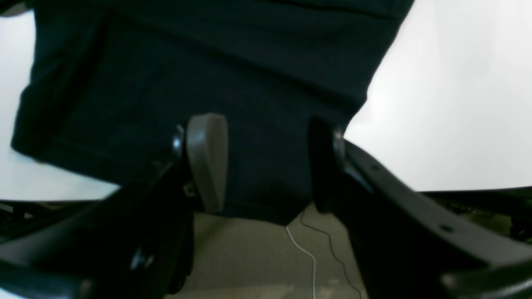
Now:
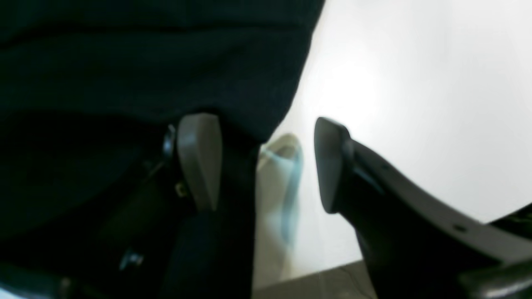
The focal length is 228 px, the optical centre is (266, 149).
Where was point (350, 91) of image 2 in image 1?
[413, 82]
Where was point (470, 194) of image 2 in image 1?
[482, 171]
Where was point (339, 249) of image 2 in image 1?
hidden
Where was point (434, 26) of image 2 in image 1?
[478, 49]
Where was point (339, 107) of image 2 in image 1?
[404, 91]
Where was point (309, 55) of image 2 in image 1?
[392, 52]
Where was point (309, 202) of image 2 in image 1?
[374, 150]
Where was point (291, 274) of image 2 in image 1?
hidden
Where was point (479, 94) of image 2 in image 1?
[501, 102]
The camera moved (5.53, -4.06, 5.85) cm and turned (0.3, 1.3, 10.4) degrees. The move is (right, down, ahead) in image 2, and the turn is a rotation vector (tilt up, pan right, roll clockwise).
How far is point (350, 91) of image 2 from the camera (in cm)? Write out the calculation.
Match in image 1: (413, 82)
Lens distortion: small
Corrected for the turn = (413, 82) rotated by (-0.3, -1.3, -10.4) degrees = (391, 60)
Shift in x = 391 − 350 = 41 px
Pixels from centre = 391 − 266 = 125 px
Depth = (focal length × move right − pixels from centre × move ahead) ÷ shift = (228 × 5.53 − 125 × 5.85) ÷ 41 = (1260.84 − 731.25) ÷ 41 = 529.59 ÷ 41 = 12.9 cm
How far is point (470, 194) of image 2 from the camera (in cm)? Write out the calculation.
Match in image 1: (482, 171)
Lens distortion: small
Corrected for the turn = (482, 171) rotated by (-0.3, -1.3, -10.4) degrees = (473, 134)
Shift in y = 134 − 194 = -60 px
Pixels from centre = 134 − 149 = -15 px
Depth = (focal length × move down − pixels from centre × move ahead) ÷ shift = (228 × (-4.06) − (-15) × 5.85) ÷ (-60) = (-925.68 − (-87.75)) ÷ (-60) = -837.93 ÷ (-60) = 14.0 cm
